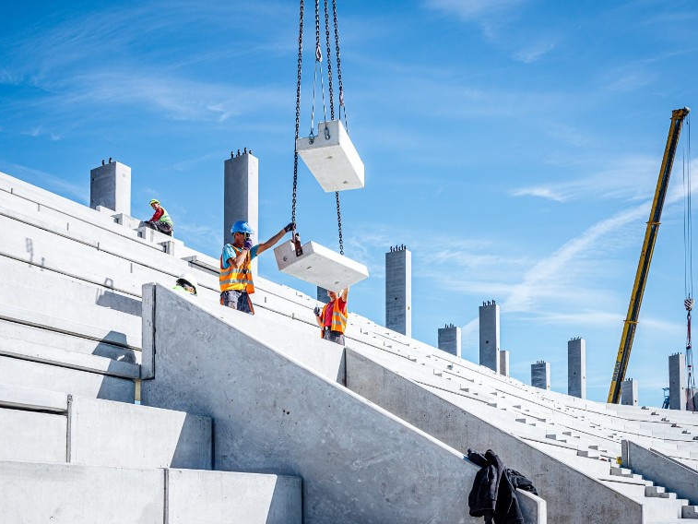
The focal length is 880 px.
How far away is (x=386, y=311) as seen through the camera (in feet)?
87.8

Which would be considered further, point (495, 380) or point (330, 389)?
point (495, 380)

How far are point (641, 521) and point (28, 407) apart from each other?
5309mm

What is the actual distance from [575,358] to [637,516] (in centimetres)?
3055

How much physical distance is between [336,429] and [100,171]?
1460 cm

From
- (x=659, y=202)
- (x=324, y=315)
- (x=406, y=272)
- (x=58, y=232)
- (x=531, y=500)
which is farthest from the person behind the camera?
(x=659, y=202)

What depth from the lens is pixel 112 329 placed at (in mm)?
7568

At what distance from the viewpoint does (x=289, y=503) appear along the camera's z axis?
251 inches

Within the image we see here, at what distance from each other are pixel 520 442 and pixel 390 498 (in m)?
2.22

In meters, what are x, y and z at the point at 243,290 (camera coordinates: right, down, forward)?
(-1.21, 0.32, 10.20)

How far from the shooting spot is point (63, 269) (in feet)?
27.6

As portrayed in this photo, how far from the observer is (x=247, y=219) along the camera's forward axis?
1868 cm

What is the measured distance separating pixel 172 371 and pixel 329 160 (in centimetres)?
401

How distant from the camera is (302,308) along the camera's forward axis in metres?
15.5

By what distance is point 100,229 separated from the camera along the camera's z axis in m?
12.5

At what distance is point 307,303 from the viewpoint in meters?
16.6

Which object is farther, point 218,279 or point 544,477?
point 218,279

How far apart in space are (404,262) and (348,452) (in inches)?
800

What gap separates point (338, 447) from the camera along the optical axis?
653cm

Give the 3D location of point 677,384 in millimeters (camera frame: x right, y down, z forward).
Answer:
(13493, 5023, 36494)

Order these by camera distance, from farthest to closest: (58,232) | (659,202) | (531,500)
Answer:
(659,202)
(58,232)
(531,500)

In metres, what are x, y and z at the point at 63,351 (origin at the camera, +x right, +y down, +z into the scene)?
(-2.07, 0.65, 6.37)

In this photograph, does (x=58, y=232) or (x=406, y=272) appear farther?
(x=406, y=272)
